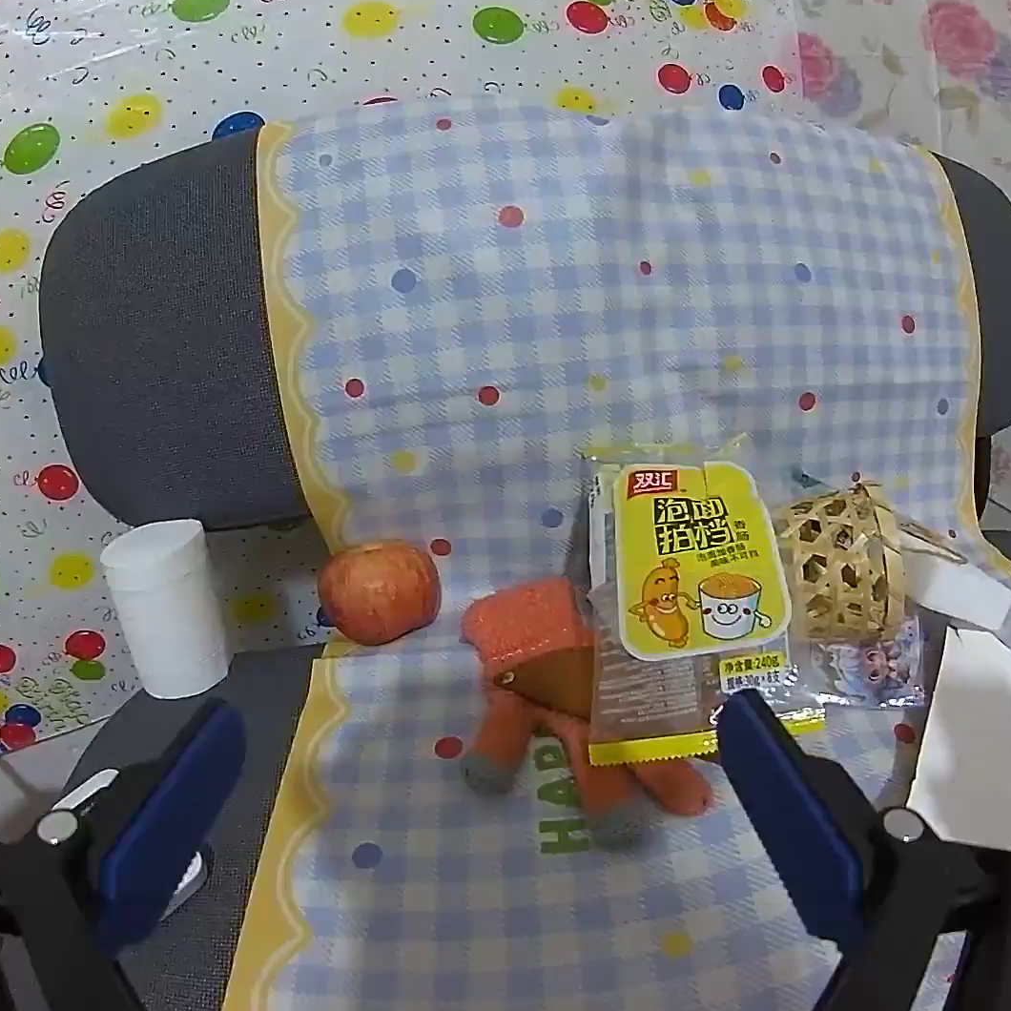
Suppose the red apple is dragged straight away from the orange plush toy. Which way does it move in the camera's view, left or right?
left

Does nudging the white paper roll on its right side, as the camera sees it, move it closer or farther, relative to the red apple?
farther

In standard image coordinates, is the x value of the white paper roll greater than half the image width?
no

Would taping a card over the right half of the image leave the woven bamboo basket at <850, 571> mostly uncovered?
no

